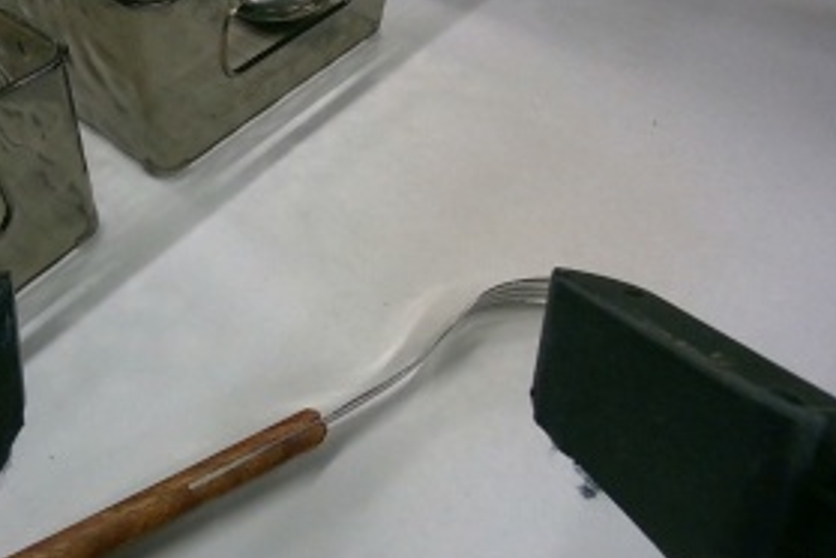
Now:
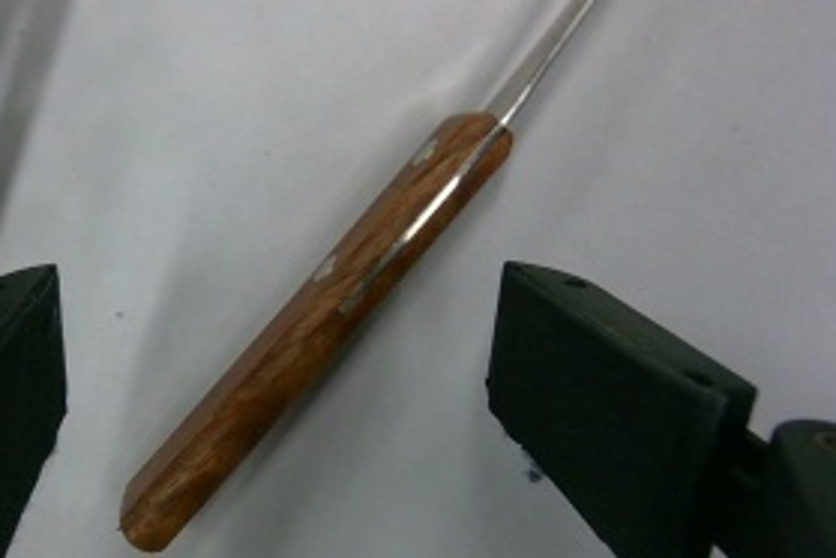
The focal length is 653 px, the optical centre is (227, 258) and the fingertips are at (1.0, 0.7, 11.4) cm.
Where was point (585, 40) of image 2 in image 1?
[393, 411]
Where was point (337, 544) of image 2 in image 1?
out of view
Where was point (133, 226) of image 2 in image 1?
[92, 408]
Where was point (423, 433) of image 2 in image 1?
out of view
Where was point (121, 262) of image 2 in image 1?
[72, 427]
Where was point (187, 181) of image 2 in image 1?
[137, 396]
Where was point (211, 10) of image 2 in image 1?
[195, 317]
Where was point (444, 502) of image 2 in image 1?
out of view
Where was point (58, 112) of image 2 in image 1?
[85, 330]
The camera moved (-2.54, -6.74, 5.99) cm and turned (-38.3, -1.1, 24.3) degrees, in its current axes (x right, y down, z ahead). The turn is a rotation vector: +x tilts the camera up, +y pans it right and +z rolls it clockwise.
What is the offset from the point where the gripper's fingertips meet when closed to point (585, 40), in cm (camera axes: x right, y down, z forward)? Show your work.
In image 1: (393, 411)
Lens distortion: small
Without the rotation = (393, 411) rotated by (38.3, 1.1, -24.3) degrees = (378, -135)
Shift in x = 378 - 585 = -207 px
Pixels from centre = 378 - 227 = 151 px
Depth = (focal length · move right - pixels from centre · move ahead) / shift = (653 · (-2.54) - 151 · 5.99) / (-207) = (-1658.62 - 904.49) / (-207) = -2563.11 / (-207) = 12.4 cm
Right of the camera = (x - centre x) · depth / focal length = (585 - 227) · 12.4 / 653 = 6.8 cm
Down from the camera = (y - centre y) · depth / focal length = (40 - 258) · 12.4 / 653 = -4.1 cm
Offset = (right, down, depth) - fingertips = (6.8, -4.1, 12.4) - (1.0, 0.7, 11.4) = (5.8, -4.8, 1.0) cm
Would the fingertips close on that exact spot? no
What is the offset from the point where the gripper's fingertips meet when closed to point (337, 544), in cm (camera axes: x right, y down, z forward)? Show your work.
In image 1: out of view, so can't triangulate
Depth by eye ≈ 12.9 cm
Right of the camera = (x - centre x) · depth / focal length = (337 - 227) · 12.9 / 653 = 2.2 cm
Down from the camera = (y - centre y) · depth / focal length = (544 - 258) · 12.9 / 653 = 5.6 cm
Offset = (right, down, depth) - fingertips = (2.2, 5.6, 12.9) - (1.0, 0.7, 11.4) = (1.2, 4.9, 1.5) cm
Would the fingertips close on that exact spot? no
